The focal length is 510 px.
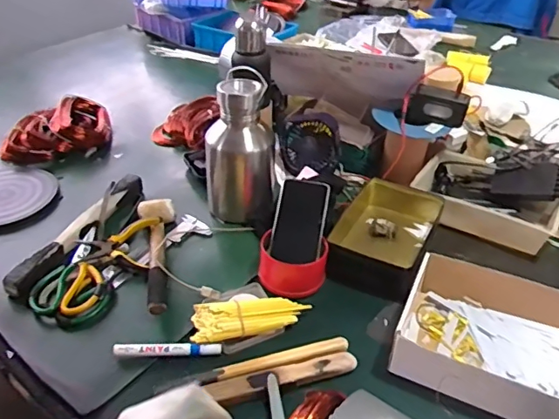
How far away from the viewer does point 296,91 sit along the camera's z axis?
3.911ft

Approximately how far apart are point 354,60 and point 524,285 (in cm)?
50.1

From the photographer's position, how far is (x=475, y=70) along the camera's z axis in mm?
1454

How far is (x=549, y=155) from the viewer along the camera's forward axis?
3.214ft

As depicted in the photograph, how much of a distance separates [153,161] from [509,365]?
841 mm

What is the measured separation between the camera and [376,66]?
0.976 meters

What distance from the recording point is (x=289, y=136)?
40.80 inches

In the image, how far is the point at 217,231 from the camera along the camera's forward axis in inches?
35.81

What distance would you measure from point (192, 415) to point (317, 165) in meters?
0.741

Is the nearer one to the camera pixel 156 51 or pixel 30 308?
pixel 30 308

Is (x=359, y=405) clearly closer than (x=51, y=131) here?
Yes

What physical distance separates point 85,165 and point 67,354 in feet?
1.719

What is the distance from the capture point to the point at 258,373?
25.96 inches

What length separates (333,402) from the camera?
0.433 meters

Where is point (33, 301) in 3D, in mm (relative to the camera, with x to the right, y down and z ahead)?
(-369, 139, 756)

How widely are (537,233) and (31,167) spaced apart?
999 millimetres

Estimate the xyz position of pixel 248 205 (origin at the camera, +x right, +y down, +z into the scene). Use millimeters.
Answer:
(-57, -8, 940)

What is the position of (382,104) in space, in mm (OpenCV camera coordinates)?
(212, -216, 1055)

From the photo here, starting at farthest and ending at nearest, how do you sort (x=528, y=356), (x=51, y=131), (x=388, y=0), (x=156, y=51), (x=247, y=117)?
(x=388, y=0)
(x=156, y=51)
(x=51, y=131)
(x=247, y=117)
(x=528, y=356)

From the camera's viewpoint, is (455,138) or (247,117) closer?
(247,117)

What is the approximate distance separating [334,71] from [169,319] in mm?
583

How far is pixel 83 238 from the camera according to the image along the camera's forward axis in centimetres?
87.6

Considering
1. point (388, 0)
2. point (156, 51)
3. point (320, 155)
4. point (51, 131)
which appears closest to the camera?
point (320, 155)
